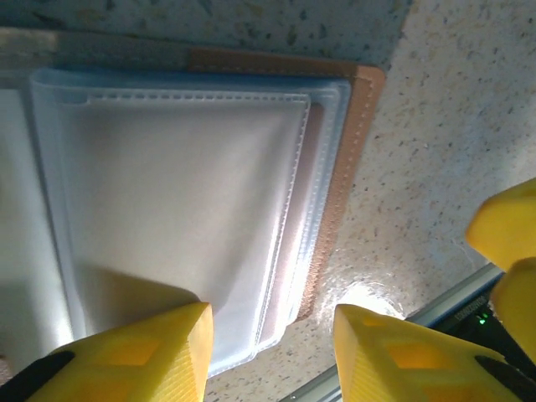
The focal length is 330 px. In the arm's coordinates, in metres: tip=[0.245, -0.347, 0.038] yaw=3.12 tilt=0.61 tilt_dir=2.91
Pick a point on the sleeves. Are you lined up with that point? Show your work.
Sleeves: at (168, 202)
Where the gripper would land, going straight down: (247, 287)
Offset right in the picture ≈ -0.018 m
Offset up in the picture ≈ 0.039 m
Picture right, in the arm's axes = (cos(yaw), sin(yaw)) = (cos(3.12), sin(3.12)) = (-1.000, 0.022)
Picture up, in the arm's axes = (-sin(yaw), cos(yaw)) = (-0.022, -1.000)
Move = offset right × picture right + offset up × picture up = -0.018 × (-1.000, 0.022) + 0.039 × (-0.022, -1.000) = (0.017, -0.039) m
New position = tip + move = (0.245, -0.347) + (0.017, -0.039) = (0.262, -0.386) m
Distance to move = √(0.017² + (-0.039)²) = 0.043 m
Lined up (within 0.02 m)? 0.043 ≥ 0.02, so no
